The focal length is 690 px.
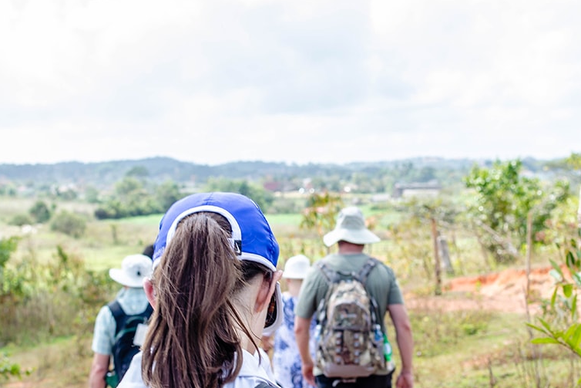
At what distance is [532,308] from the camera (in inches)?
396

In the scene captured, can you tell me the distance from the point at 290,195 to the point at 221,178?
19.2 metres

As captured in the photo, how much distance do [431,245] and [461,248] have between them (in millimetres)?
2998

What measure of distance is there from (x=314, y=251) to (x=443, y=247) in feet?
16.4

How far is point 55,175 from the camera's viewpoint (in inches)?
2720

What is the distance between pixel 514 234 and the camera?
1727cm

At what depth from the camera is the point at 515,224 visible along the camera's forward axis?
1723 centimetres

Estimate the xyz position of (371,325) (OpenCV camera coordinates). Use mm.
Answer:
(426, 686, 3619)

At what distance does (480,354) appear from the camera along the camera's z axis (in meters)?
7.90

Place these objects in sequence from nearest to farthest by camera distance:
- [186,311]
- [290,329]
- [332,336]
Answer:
[186,311] < [332,336] < [290,329]

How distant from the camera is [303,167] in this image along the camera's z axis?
44049 millimetres

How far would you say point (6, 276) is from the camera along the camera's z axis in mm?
12440

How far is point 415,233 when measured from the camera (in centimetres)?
1424

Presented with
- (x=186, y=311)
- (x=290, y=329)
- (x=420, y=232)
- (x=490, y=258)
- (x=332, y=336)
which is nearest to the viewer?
(x=186, y=311)

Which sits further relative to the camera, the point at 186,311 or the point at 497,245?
the point at 497,245

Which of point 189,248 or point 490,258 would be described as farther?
point 490,258

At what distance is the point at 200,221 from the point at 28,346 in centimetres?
1130

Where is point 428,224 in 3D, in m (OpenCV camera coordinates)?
(2.96, 0.66, 14.88)

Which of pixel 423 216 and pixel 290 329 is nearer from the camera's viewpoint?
pixel 290 329

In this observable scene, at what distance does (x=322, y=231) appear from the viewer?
11120 mm

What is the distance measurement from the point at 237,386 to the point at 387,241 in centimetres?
1285

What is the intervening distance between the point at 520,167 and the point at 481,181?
126 cm

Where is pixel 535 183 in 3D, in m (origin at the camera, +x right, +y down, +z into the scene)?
(6.54, -0.28, 18.46)
